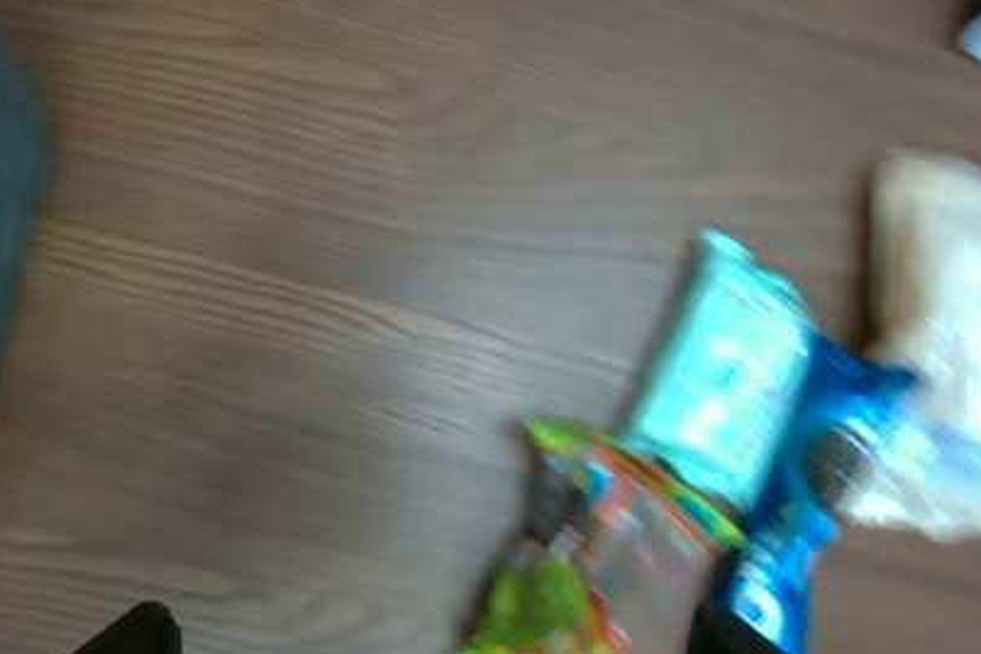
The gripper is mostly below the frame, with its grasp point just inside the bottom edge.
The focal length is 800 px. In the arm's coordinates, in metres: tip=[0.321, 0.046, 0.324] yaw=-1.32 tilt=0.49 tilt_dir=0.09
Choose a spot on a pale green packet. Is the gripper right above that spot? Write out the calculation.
Pale green packet: at (713, 411)
Where the gripper would land: (366, 450)
Error right in the picture ≈ 0.178 m
Error up in the picture ≈ 0.023 m
Picture right, in the arm's axes = (cos(yaw), sin(yaw)) = (cos(-1.32), sin(-1.32)) = (0.248, -0.969)
Picture up, in the arm's axes = (-sin(yaw), cos(yaw)) = (0.969, 0.248)
Move = error right × picture right + error up × picture up = 0.178 × (0.248, -0.969) + 0.023 × (0.969, 0.248) = (0.066, -0.167) m
New position = tip + move = (0.321, 0.046) + (0.066, -0.167) = (0.387, -0.121) m
Length of the move = √(0.066² + (-0.167)²) = 0.180 m
Lined up (within 0.02 m)? 0.180 ≥ 0.02, so no
